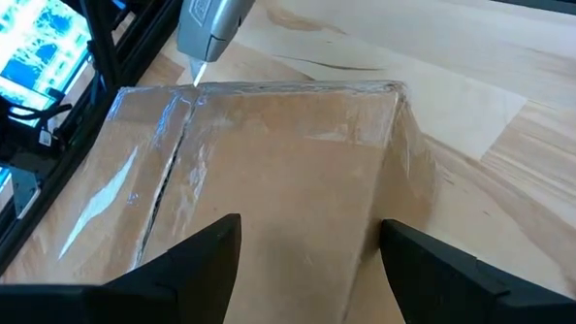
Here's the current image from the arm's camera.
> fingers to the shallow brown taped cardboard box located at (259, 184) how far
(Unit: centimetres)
3.4 centimeters.
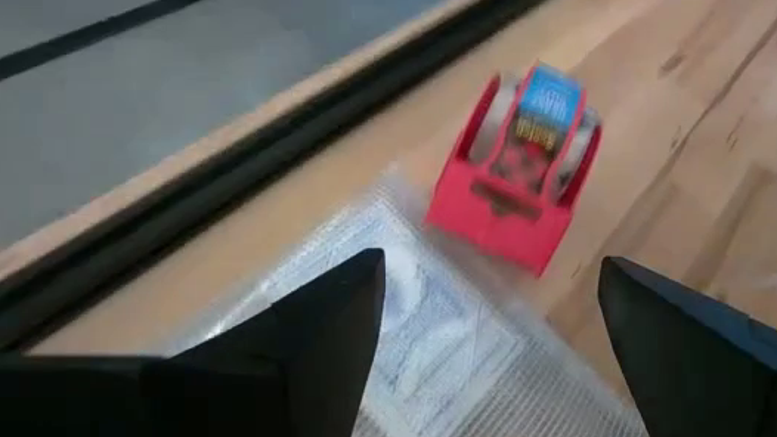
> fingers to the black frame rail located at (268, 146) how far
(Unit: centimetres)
16.3 centimeters.
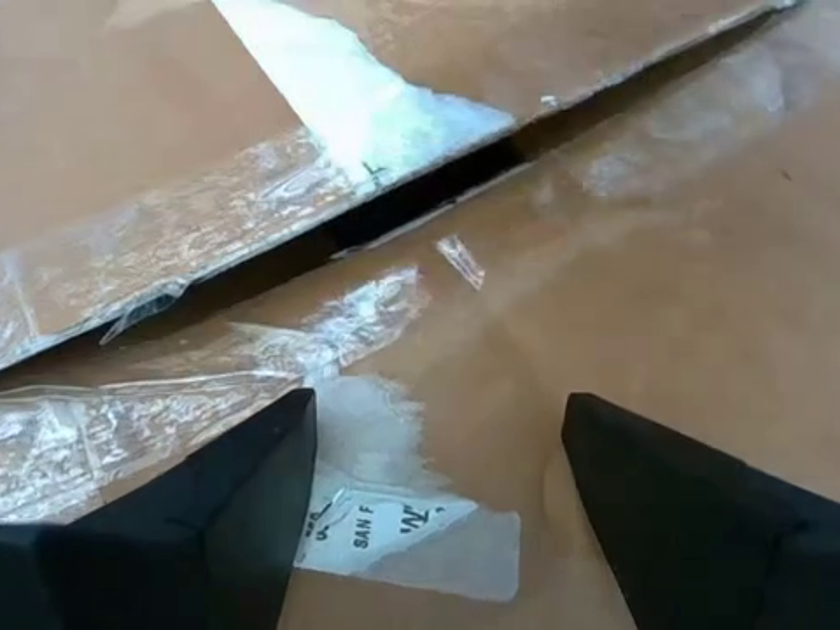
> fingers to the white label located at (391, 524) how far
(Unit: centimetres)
2.1 centimeters.
